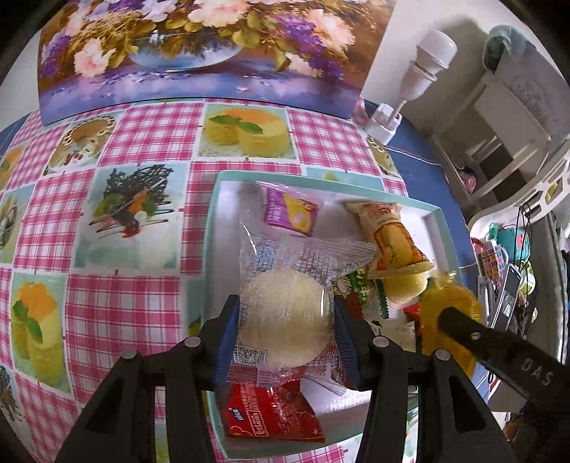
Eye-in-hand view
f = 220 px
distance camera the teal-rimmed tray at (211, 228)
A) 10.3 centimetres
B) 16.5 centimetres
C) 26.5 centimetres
B) 16.5 centimetres
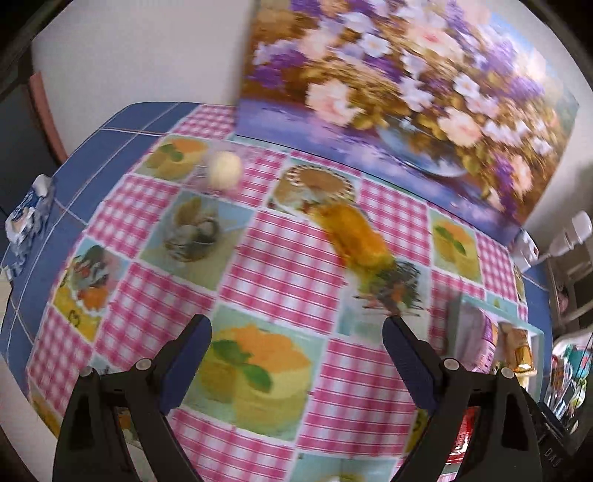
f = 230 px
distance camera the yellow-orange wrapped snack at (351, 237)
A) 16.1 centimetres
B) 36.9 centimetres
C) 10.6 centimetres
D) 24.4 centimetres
D) 24.4 centimetres
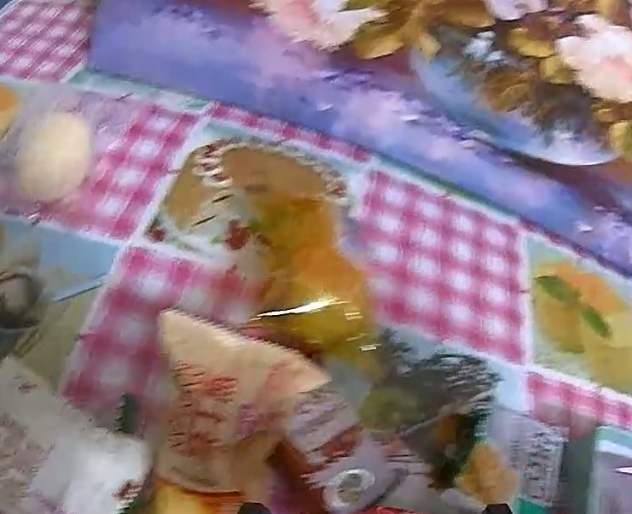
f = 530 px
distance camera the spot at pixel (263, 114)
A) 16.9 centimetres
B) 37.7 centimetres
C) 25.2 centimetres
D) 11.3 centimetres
B) 37.7 centimetres
